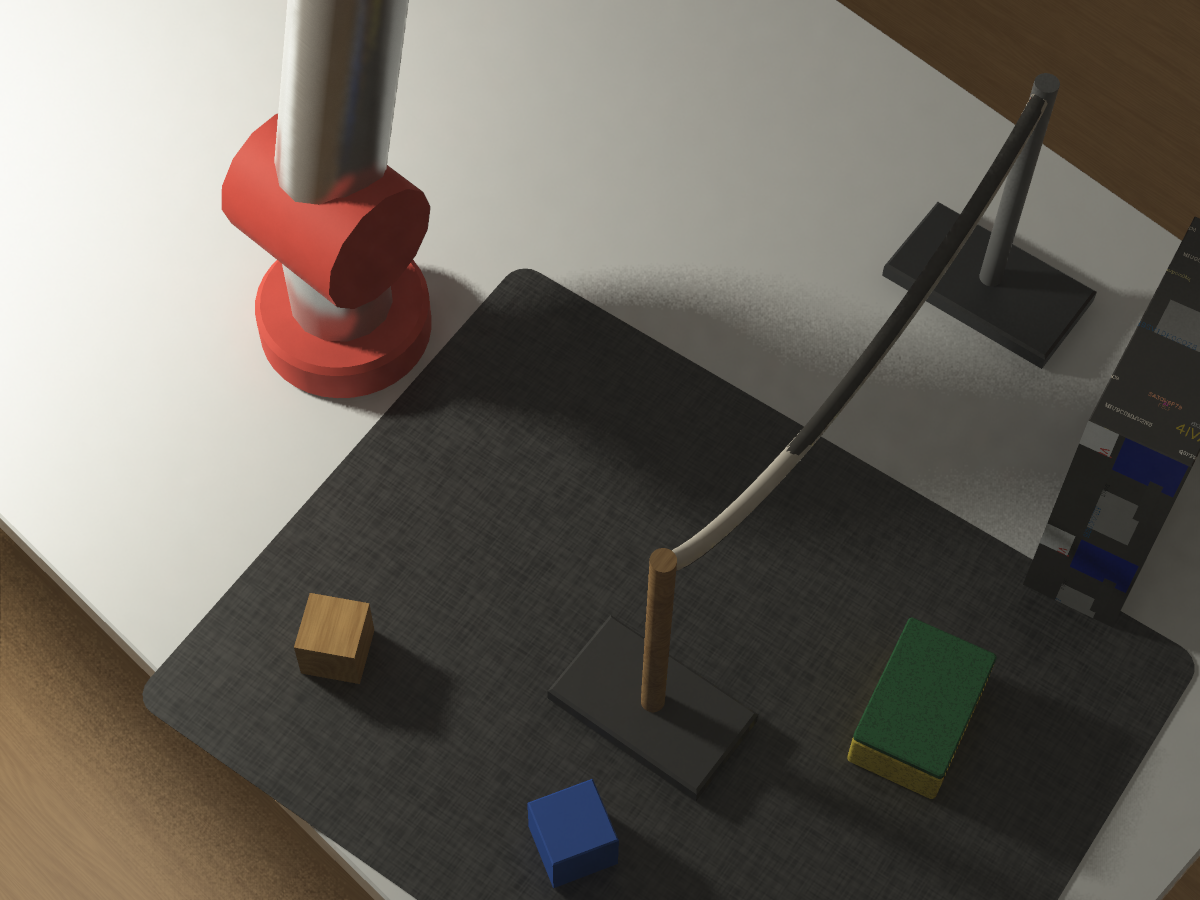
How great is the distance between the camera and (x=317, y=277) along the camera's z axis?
4.172 feet

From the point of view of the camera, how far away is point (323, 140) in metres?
1.222

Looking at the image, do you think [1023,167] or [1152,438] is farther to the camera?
[1023,167]

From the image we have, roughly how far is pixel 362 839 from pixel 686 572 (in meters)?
0.263

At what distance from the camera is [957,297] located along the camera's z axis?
141.9cm

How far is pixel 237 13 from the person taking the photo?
1.564m

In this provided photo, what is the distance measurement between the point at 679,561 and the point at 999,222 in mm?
388

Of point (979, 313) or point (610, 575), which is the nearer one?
point (610, 575)

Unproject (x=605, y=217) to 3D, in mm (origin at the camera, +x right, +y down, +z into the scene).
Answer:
(4, -162, 1471)

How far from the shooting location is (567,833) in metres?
1.196

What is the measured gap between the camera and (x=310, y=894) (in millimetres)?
1882

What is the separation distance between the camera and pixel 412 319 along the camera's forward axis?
4.538ft

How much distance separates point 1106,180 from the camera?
230.1 cm

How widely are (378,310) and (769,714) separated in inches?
14.30

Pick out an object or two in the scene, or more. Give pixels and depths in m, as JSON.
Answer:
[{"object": "cube", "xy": [573, 833], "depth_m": 1.197}, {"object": "sponge", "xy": [921, 708], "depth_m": 1.240}]

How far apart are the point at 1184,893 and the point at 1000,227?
2.616 ft

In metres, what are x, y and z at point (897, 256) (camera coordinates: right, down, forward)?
(0.203, -0.132, 1.436)
